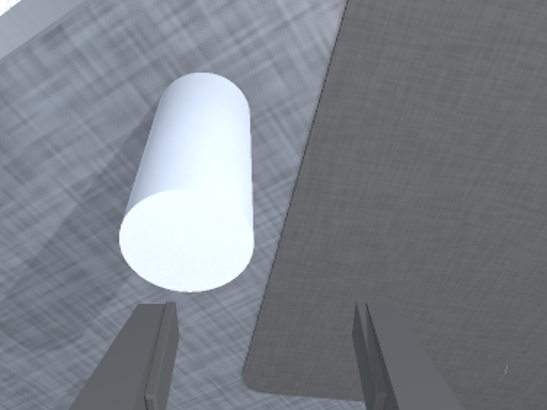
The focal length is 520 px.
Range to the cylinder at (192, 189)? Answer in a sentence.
The cylinder at (192, 189) is at a depth of 4.8 inches.

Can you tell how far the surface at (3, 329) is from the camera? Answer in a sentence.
Seen from the camera, the surface at (3, 329) lies at a depth of 9.9 inches.

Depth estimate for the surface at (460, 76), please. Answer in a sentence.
Looking through the camera, the surface at (460, 76) is about 7.3 inches away.

